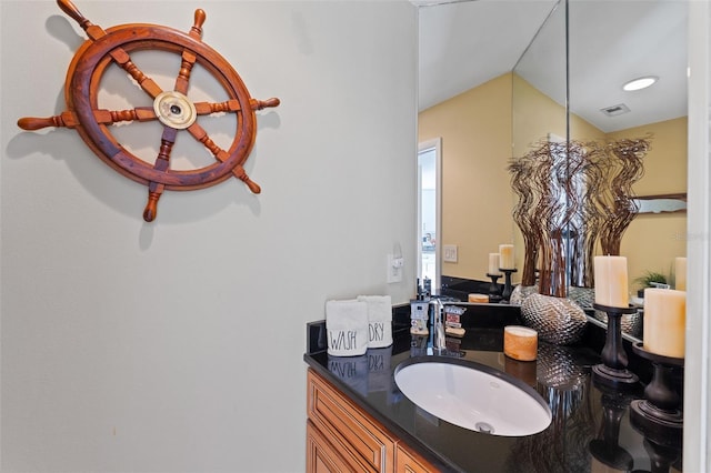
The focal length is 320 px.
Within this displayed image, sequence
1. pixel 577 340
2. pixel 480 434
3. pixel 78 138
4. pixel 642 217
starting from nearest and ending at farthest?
pixel 480 434, pixel 78 138, pixel 642 217, pixel 577 340

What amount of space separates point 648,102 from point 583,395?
0.88m

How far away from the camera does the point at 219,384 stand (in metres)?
0.99

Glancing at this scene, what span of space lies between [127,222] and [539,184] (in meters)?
1.45

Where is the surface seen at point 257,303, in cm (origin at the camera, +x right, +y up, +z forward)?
(-33, -22, 105)

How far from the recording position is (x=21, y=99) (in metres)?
0.75

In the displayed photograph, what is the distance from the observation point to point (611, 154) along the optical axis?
107 cm

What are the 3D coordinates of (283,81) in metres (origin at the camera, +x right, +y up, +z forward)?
(-0.25, 0.54, 1.10)

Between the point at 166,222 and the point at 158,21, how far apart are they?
568mm

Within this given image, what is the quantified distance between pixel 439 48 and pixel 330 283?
1223mm

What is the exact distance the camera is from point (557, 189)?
1233mm

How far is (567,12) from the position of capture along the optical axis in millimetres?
1280

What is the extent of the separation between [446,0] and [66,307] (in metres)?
1.80

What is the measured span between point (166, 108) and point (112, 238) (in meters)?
0.38

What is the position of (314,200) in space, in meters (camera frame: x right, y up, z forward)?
(-0.15, 0.13, 1.17)

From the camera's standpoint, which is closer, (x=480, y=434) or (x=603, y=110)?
(x=480, y=434)

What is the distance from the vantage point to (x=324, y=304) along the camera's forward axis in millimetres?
1196

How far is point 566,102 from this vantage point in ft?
4.14

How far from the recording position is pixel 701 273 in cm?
34

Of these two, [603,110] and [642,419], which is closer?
[642,419]

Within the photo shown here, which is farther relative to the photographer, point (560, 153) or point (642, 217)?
point (560, 153)

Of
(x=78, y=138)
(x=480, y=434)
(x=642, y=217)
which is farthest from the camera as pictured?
(x=642, y=217)

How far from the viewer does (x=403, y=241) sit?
1438mm
